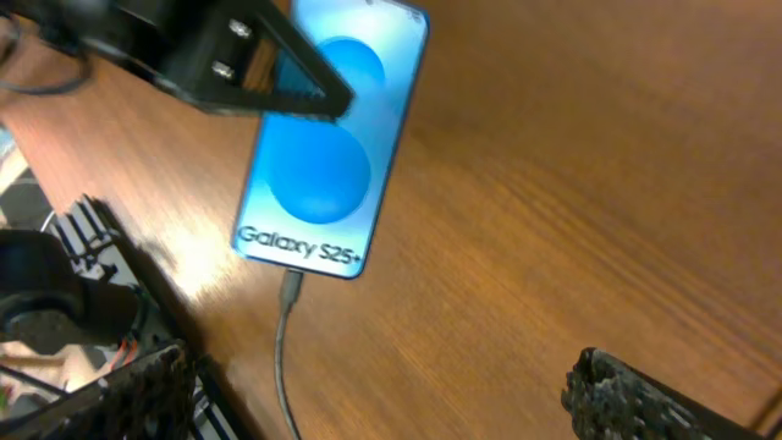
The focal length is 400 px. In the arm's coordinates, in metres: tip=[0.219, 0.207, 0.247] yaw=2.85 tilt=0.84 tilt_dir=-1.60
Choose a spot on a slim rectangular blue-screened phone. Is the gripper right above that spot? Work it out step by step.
Slim rectangular blue-screened phone: pixel (321, 160)
Going straight down, the gripper lands at: (474, 371)
Offset right in the picture ≈ -0.061 m
Offset up in the picture ≈ 0.108 m
Picture right, in the arm's axes = (cos(yaw), sin(yaw)) = (cos(2.85), sin(2.85)) = (-0.958, 0.287)
Picture up, in the arm's axes = (-sin(yaw), cos(yaw)) = (-0.287, -0.958)
Move = offset right × picture right + offset up × picture up = -0.061 × (-0.958, 0.287) + 0.108 × (-0.287, -0.958) = (0.027, -0.121) m
Target = tip + move = (0.219, 0.207) + (0.027, -0.121) = (0.246, 0.086) m
Length of the move = √(0.027² + (-0.121)²) = 0.124 m
Lined up (within 0.02 m)? 0.124 ≥ 0.02, so no
